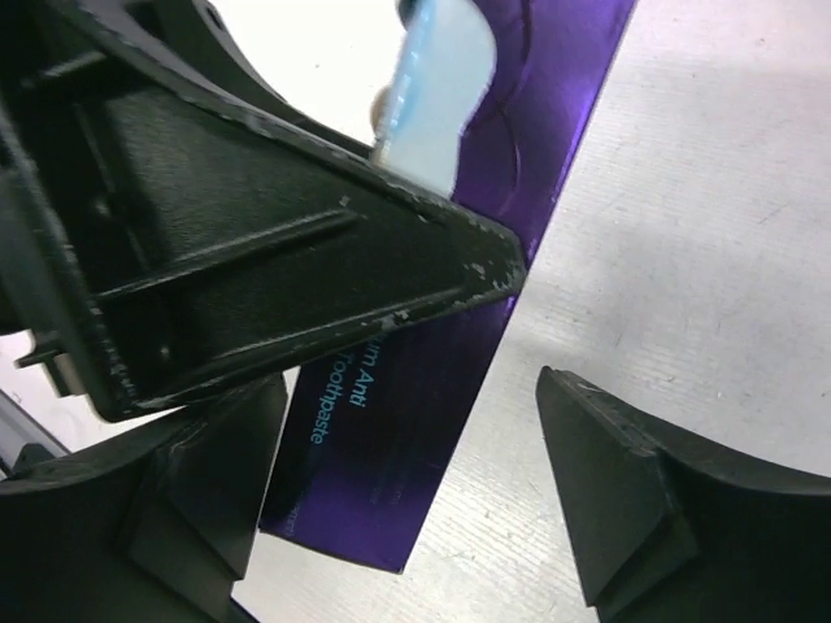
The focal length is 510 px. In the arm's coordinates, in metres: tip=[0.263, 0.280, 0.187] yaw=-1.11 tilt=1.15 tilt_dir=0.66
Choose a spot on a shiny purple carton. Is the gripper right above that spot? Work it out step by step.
Shiny purple carton: pixel (396, 396)
Where the gripper would land: (402, 374)
Error right in the picture ~ 0.009 m
Error up in the picture ~ -0.008 m
Picture right, in the arm's axes = (cos(yaw), sin(yaw)) = (cos(-1.11), sin(-1.11)) = (0.445, -0.896)
Picture up, in the arm's axes = (-sin(yaw), cos(yaw)) = (0.896, 0.445)
Move = error right * picture right + error up * picture up = 0.009 * (0.445, -0.896) + (-0.008) * (0.896, 0.445) = (-0.003, -0.012) m
Target = tip + move = (0.263, 0.280) + (-0.003, -0.012) = (0.260, 0.268) m
Distance to move = sqrt((-0.003)**2 + (-0.012)**2) = 0.012 m
Lined up (within 0.02 m)? 0.012 < 0.02, so yes
